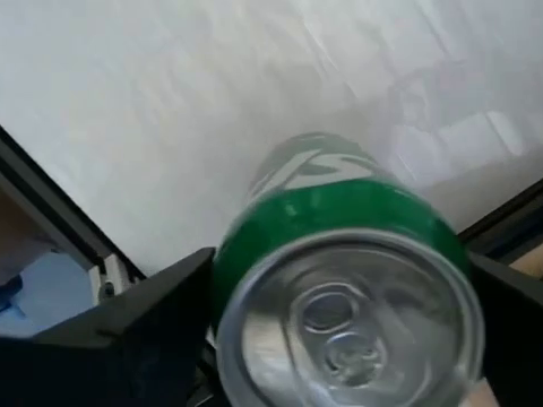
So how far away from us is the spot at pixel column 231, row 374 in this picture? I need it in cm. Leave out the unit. 7.5
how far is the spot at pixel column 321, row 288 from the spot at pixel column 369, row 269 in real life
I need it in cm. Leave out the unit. 1.0
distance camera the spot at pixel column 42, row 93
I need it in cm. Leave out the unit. 18.8
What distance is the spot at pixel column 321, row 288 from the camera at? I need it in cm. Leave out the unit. 7.1
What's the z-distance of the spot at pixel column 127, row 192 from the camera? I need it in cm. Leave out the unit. 20.0
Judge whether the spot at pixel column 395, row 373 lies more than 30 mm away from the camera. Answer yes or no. Yes
